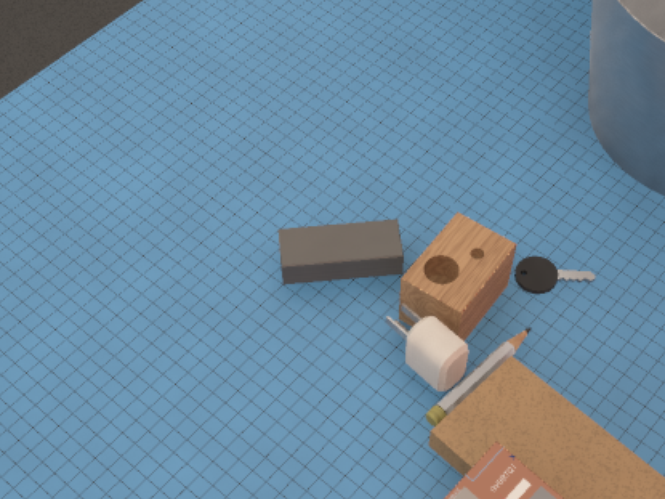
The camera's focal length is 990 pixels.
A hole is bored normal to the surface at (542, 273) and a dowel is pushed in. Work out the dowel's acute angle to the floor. 90 degrees.
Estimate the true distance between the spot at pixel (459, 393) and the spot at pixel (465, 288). 6.1cm.
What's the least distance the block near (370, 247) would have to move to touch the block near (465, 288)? 1.7cm.
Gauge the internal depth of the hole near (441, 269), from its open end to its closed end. 2.0cm.
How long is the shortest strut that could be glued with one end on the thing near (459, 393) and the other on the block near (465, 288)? 1.7cm.
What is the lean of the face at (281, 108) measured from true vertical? 90 degrees.
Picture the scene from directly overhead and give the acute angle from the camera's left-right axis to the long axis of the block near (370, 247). 5 degrees.
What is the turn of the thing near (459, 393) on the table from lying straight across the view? 44 degrees.
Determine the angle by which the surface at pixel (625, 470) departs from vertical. 90 degrees.
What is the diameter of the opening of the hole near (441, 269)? 2.1cm.
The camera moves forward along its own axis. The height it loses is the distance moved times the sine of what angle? 53 degrees.
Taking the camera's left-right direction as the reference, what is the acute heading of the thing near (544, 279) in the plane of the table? 14 degrees.
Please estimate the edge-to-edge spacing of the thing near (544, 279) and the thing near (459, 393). 2.9cm.
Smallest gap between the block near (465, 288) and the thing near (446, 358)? 0.4cm.
